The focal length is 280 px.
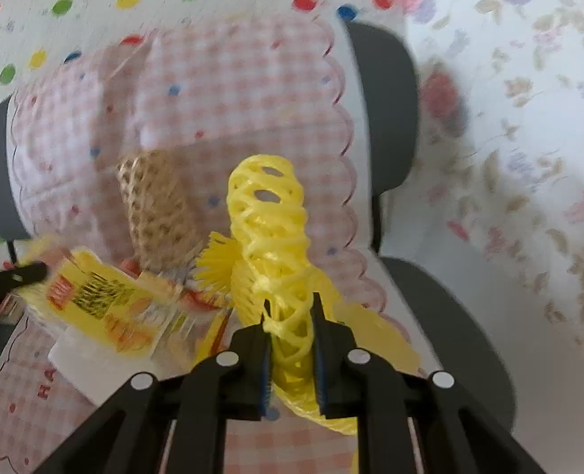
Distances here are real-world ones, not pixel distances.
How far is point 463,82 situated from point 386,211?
17.33 inches

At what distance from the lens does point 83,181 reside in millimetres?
294

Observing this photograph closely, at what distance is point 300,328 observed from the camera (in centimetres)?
9.2

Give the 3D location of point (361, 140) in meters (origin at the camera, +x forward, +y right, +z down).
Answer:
(0.342, 0.092, -0.128)

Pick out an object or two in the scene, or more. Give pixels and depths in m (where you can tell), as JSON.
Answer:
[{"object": "pink checked cover", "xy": [289, 451], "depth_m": 0.174}, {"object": "yellow foam fruit net", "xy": [271, 229]}, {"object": "beige foam net", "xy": [155, 202]}, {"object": "white sheet", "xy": [79, 358], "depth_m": 0.171}]

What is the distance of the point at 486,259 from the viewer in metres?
0.444

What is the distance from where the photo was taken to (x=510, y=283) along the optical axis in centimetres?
38.8

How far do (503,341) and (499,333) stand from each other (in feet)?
0.071

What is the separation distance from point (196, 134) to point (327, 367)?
0.317 m

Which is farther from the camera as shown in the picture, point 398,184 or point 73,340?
point 398,184

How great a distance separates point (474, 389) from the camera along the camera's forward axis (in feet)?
0.640

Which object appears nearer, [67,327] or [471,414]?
[471,414]

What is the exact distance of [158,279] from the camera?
274 millimetres

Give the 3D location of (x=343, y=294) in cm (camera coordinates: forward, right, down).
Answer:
(33.4, 6.4, 7.2)

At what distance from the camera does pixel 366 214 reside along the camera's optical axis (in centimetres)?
39.3

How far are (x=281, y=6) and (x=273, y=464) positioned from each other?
66.5cm

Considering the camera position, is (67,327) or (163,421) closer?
(163,421)

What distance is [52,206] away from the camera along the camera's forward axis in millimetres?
305
